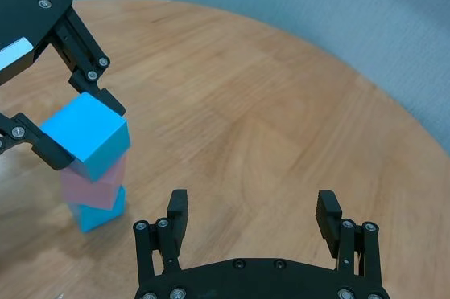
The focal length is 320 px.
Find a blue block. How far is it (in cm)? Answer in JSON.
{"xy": [85, 127], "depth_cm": 16.1}
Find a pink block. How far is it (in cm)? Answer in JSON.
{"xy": [98, 194], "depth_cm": 18.7}
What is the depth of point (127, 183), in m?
0.251
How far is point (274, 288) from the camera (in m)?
0.101
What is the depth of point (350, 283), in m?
0.097
